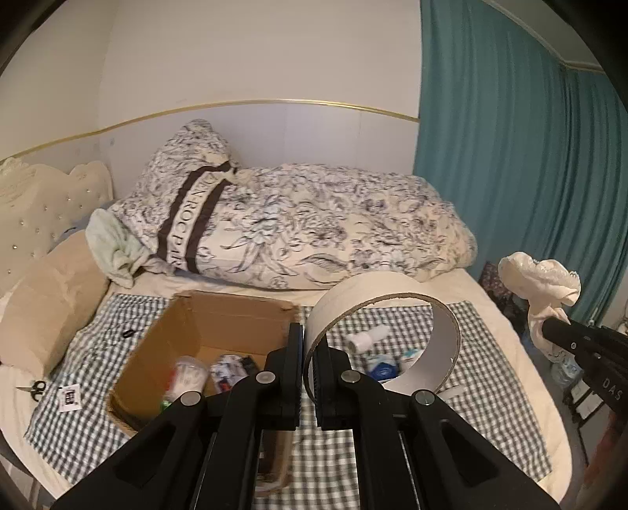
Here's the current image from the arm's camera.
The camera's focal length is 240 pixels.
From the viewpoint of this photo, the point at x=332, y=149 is 115.9 cm away.
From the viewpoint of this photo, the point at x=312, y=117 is 107.1 cm away.
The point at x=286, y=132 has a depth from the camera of 111.6 cm.
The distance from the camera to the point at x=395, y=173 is 92.2 cm.
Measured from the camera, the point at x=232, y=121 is 107.9 cm away.
